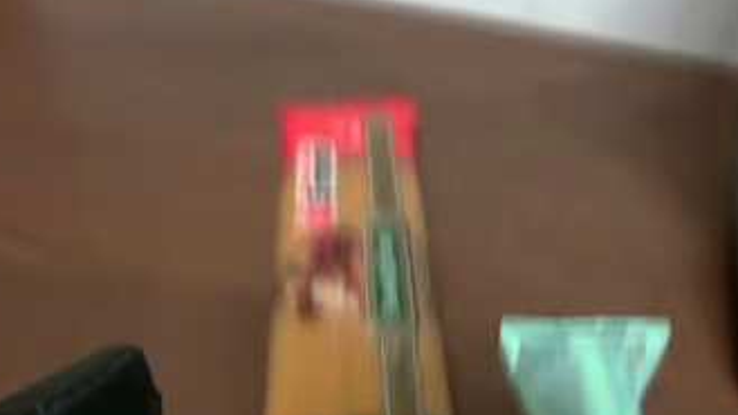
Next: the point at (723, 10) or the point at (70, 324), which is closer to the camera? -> point at (70, 324)
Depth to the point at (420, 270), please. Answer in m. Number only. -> 0.400
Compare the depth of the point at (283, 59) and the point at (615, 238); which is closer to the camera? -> point at (615, 238)
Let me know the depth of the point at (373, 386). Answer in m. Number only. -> 0.344
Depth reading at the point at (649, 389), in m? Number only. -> 0.373
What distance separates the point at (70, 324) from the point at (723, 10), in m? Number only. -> 0.531
